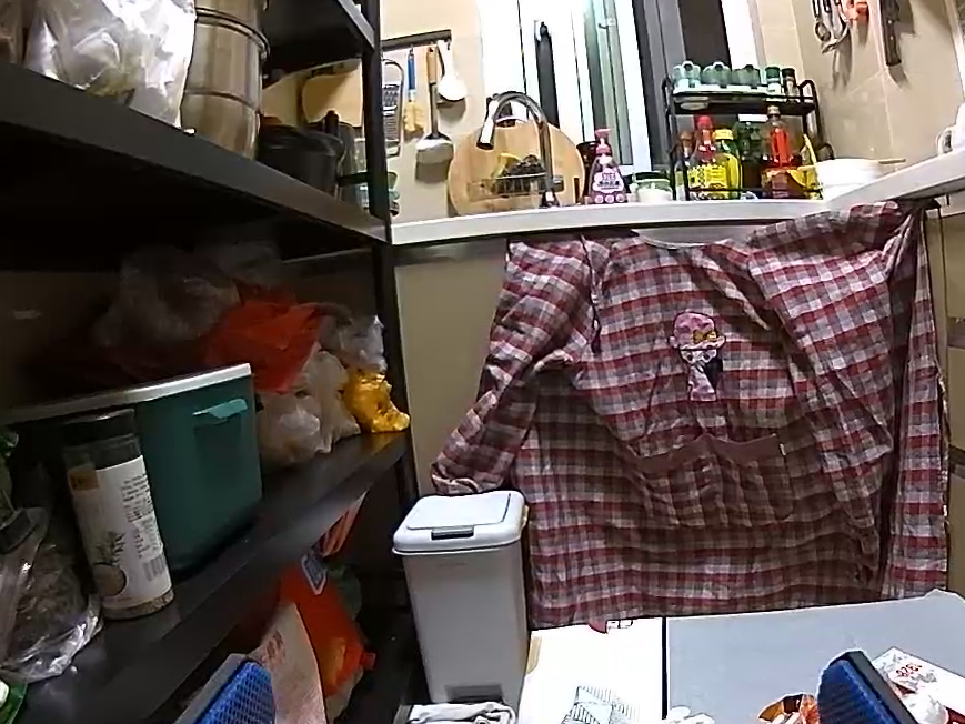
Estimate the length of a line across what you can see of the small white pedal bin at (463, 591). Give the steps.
Actual size ≈ 18.3 cm
Edges: (411, 601), (525, 599)
Size in pixels = sqrt((525 - 411)^2 + (601 - 599)^2) = 114 px
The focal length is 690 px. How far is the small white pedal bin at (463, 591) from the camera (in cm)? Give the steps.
Depth = focal length * actual size / size in pixels = 690 * 18.3 / 114 = 110.8 cm
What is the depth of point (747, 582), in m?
1.21
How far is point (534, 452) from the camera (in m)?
1.24
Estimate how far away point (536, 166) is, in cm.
152.4
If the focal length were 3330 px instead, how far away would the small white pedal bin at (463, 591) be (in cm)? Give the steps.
Depth = focal length * actual size / size in pixels = 3330 * 18.3 / 114 = 534.6 cm
